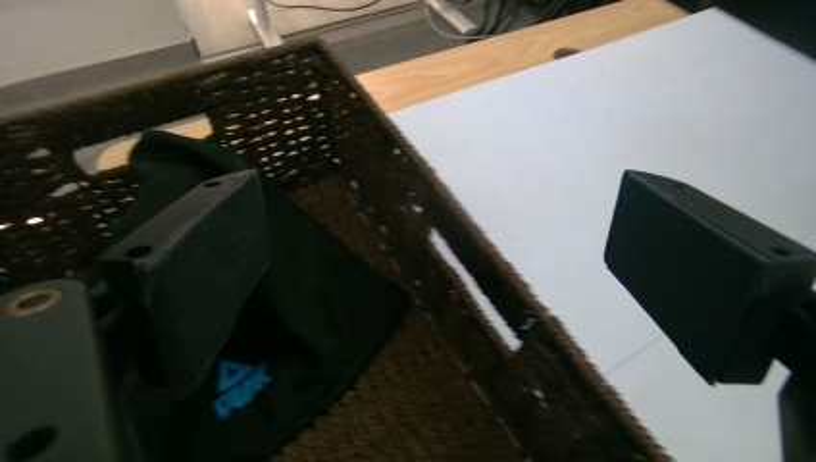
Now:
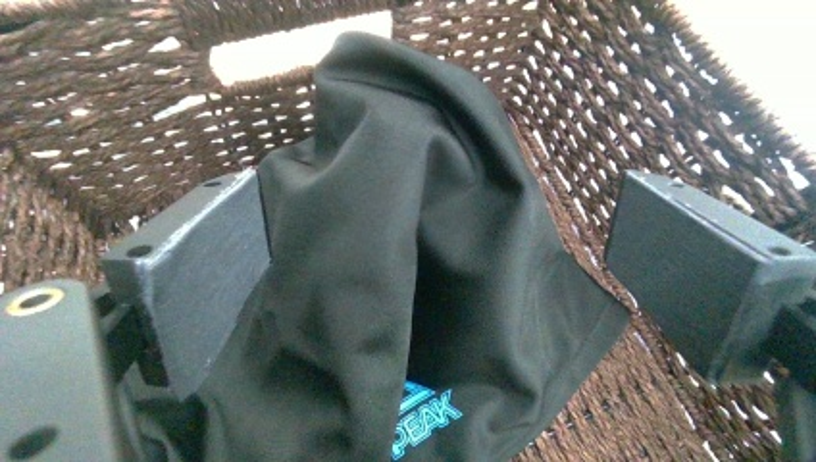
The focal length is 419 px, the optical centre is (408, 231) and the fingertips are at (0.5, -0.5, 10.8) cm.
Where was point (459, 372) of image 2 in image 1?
[272, 349]
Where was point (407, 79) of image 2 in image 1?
[180, 153]
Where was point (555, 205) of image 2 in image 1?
[366, 230]
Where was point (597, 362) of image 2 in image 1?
[392, 336]
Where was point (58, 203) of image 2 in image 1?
out of view
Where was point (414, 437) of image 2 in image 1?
[238, 402]
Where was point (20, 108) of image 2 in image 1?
out of view
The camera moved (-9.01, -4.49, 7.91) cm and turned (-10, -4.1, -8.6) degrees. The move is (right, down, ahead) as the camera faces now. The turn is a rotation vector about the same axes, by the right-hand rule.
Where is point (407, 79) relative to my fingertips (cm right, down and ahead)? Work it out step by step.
Match in image 1: (180, 153)
Lens distortion: small
With the camera's turn undone = (180, 153) rotated by (10, 4.1, 8.6) degrees = (226, 46)
Shift in x = 226 − 407 = -181 px
Pixels from centre = 226 − 408 = -182 px
Depth = (focal length × move right − pixels from centre × move ahead) ÷ shift = (419 × (-9.01) − (-182) × 7.91) ÷ (-181) = (-3775.19 − (-1439.62)) ÷ (-181) = -2335.57 ÷ (-181) = 12.9 cm
Right of the camera = (x − centre x) × depth ÷ focal length = (407 − 408) × 12.9 ÷ 419 = 0.0 cm
Down from the camera = (y − centre y) × depth ÷ focal length = (79 − 231) × 12.9 ÷ 419 = -4.7 cm
Offset = (right, down, depth) − fingertips = (0.0, -4.7, 12.9) − (0.5, -0.5, 10.8) = (-0.5, -4.2, 2.1) cm
If I closed now, would that point be between the fingertips? no
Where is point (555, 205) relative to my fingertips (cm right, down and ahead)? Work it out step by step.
Match in image 1: (366, 230)
Lens distortion: small
With the camera's turn undone = (366, 230) rotated by (10, 4.1, 8.6) degrees = (402, 152)
Shift in x = 402 − 555 = -153 px
Pixels from centre = 402 − 408 = -6 px
Depth = (focal length × move right − pixels from centre × move ahead) ÷ shift = (419 × (-9.01) − (-6) × 7.91) ÷ (-153) = (-3775.19 − (-47.46)) ÷ (-153) = -3727.73 ÷ (-153) = 24.4 cm
Right of the camera = (x − centre x) × depth ÷ focal length = (555 − 408) × 24.4 ÷ 419 = 8.6 cm
Down from the camera = (y − centre y) × depth ÷ focal length = (205 − 231) × 24.4 ÷ 419 = -1.5 cm
Offset = (right, down, depth) − fingertips = (8.6, -1.5, 24.4) − (0.5, -0.5, 10.8) = (8.1, -1.0, 13.6) cm
If I closed now, would that point be between the fingertips? no
